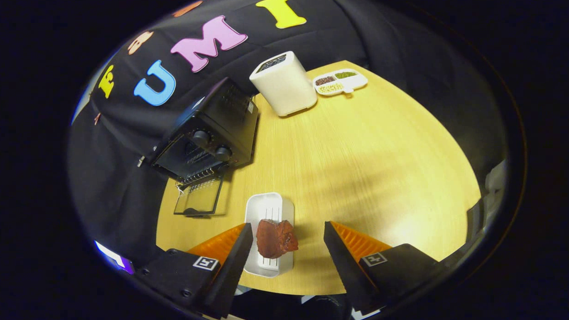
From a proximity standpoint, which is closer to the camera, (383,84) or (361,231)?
(361,231)

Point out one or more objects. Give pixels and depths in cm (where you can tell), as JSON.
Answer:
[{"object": "small white tray", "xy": [268, 209], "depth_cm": 24.9}, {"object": "tall white container", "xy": [284, 83], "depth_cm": 30.9}, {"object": "toaster oven", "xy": [207, 131], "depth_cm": 26.6}, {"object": "desk", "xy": [364, 168], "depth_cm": 23.0}, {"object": "food", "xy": [275, 238]}, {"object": "white divided dish", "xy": [340, 82], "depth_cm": 37.3}]

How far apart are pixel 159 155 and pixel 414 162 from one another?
564mm

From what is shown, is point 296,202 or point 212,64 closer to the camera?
point 296,202

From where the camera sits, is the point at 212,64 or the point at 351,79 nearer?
the point at 351,79

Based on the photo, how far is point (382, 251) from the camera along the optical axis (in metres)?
0.064

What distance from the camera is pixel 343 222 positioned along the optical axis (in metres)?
0.201

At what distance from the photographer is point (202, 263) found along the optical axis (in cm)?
5.8

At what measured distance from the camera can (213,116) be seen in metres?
0.271

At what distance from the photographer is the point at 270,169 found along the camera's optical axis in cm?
32.9

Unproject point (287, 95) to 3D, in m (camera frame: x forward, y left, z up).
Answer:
(0.340, -0.007, 0.183)

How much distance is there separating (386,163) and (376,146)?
43 mm

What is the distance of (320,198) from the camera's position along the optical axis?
9.51 inches

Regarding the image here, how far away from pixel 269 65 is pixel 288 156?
0.955 ft

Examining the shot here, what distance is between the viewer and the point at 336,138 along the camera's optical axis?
29.0 centimetres

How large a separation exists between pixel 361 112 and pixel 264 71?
244 millimetres

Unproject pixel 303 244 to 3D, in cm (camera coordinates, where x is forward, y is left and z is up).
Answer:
(20.8, -3.1, -15.8)

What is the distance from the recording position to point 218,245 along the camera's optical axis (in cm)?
9.1
